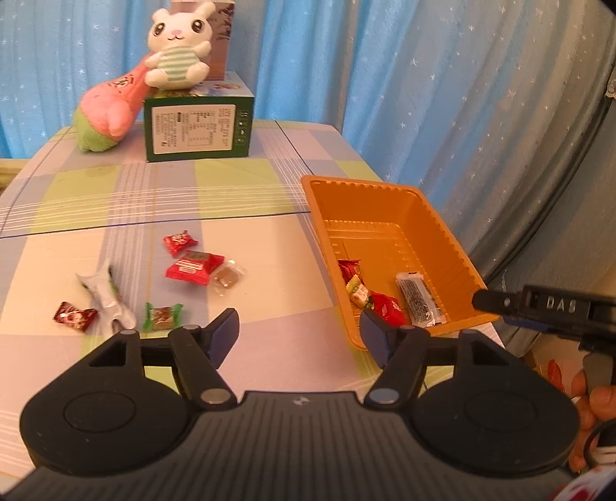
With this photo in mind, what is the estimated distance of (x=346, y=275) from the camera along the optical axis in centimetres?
35.6

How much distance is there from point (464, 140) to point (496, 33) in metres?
0.42

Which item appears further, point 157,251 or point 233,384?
point 157,251

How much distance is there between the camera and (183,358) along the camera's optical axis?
7.5cm

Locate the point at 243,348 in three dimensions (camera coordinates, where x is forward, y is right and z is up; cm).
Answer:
(27.7, -5.8, -10.6)

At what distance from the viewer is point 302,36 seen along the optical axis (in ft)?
2.19

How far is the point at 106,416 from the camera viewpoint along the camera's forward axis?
0.04m

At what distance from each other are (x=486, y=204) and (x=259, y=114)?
0.90 metres

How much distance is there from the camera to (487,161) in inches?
34.64

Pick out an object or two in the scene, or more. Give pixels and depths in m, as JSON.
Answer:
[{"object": "dark red candy", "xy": [74, 316], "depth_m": 0.229}, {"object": "white-green wrapper", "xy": [104, 296], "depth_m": 0.252}, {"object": "pink-green plush", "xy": [106, 111], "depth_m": 0.417}, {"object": "green box", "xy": [198, 129], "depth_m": 0.469}, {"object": "plush rabbit", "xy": [179, 46], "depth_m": 0.380}, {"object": "brown sweet", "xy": [228, 278], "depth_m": 0.324}]

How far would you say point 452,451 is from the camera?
3.9 cm

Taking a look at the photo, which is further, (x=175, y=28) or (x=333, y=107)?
(x=333, y=107)

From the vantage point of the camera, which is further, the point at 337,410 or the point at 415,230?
the point at 415,230

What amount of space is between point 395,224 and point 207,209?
31.2 centimetres

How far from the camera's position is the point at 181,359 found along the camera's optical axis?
0.07 meters

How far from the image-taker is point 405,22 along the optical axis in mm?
598

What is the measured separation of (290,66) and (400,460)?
89.6cm

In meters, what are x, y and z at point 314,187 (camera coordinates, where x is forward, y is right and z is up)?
(0.415, 0.021, 0.083)
